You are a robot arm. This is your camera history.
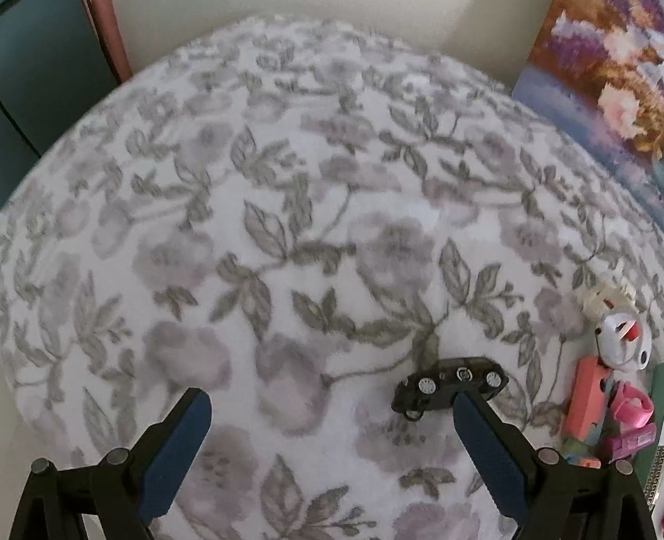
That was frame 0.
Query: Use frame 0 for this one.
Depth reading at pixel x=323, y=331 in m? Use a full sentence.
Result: The z-distance from the camera to pixel x=323, y=331 is 0.199 m.
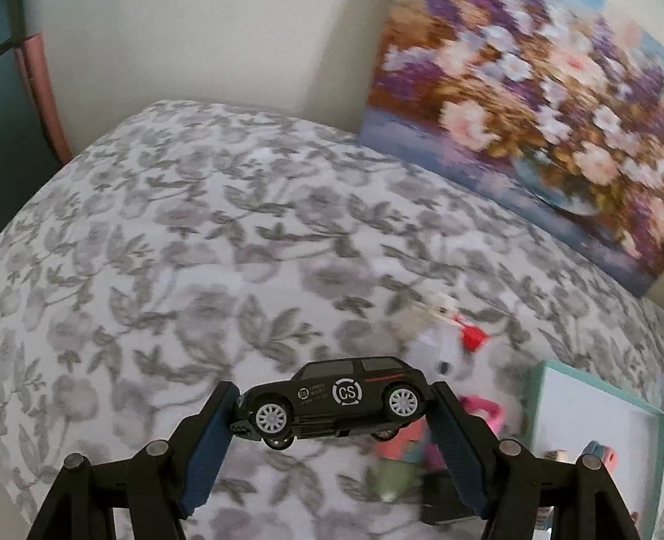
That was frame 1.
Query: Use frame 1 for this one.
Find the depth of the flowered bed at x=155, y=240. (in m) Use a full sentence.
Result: The depth at the flowered bed at x=155, y=240 is 0.323 m.
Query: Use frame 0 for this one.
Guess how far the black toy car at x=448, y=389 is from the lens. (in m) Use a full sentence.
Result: The depth at the black toy car at x=448, y=389 is 0.158 m.
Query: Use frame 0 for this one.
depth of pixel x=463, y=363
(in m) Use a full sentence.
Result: The photo places pixel x=463, y=363 at a depth of 0.171 m.
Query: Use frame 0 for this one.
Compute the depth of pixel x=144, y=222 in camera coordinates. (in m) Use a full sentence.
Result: The camera is separated from pixel x=144, y=222 by 0.234 m.
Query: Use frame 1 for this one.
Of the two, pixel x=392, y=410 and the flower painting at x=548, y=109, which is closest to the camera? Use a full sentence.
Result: Between pixel x=392, y=410 and the flower painting at x=548, y=109, the one closer to the camera is pixel x=392, y=410.
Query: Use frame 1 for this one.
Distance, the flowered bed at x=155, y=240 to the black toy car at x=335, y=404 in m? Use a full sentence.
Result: The straight-line distance between the flowered bed at x=155, y=240 and the black toy car at x=335, y=404 is 0.322 m.
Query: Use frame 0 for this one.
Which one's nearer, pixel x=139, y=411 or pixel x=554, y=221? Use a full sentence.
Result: Comparing how far pixel x=139, y=411 and pixel x=554, y=221 are from the camera, the nearer is pixel x=139, y=411.
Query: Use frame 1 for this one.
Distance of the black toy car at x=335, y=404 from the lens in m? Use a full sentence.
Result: From where the picture was taken, the black toy car at x=335, y=404 is about 0.092 m away.
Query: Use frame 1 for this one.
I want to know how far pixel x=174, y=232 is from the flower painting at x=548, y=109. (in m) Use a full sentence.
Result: The real-world distance between pixel x=174, y=232 and the flower painting at x=548, y=109 is approximately 0.514 m.
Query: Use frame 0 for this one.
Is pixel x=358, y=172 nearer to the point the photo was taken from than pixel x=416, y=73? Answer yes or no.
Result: Yes.
